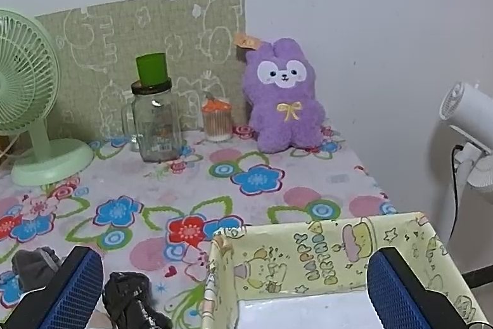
> Is the purple plush bunny's width bigger than 0.077 m?
[a] No
[b] Yes
b
> Which of these is closer to the viewer: the purple plush bunny or the yellow cartoon-print box?
[a] the purple plush bunny
[b] the yellow cartoon-print box
b
